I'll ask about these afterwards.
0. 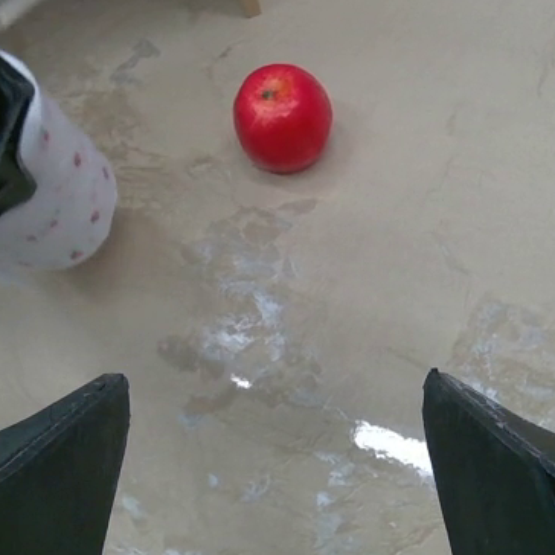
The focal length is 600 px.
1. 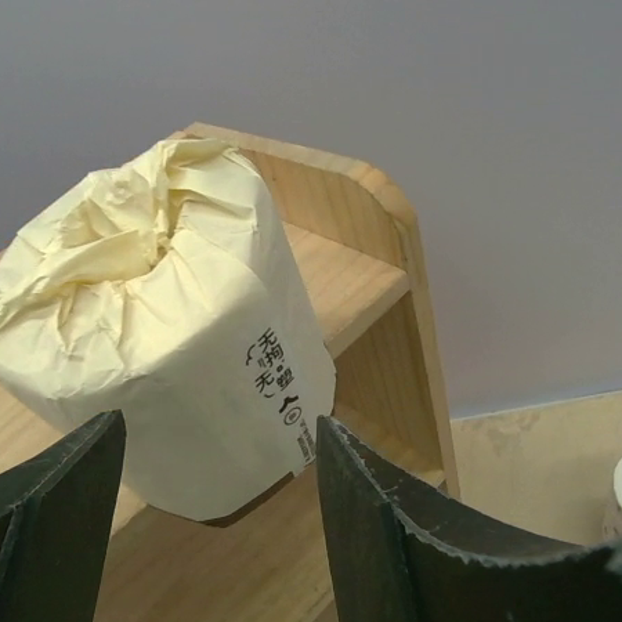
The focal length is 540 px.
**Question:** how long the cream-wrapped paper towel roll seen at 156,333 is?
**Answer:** 13.6 cm

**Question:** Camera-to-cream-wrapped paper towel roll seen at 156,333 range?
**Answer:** 15.3 cm

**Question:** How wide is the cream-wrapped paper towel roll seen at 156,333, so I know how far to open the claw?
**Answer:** 9.4 cm

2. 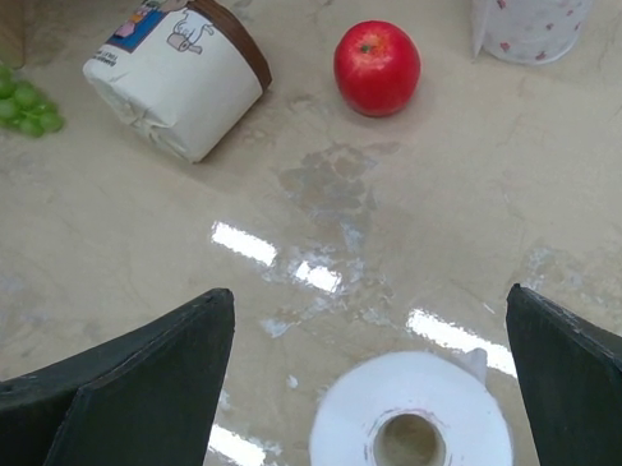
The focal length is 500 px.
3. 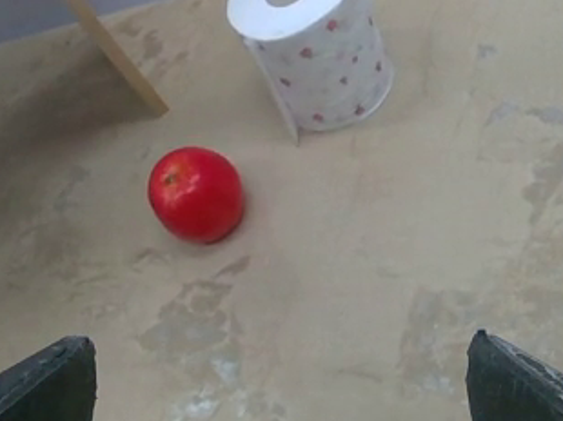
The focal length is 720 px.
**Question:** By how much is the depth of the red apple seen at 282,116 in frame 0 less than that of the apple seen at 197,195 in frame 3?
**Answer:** 13.0 cm

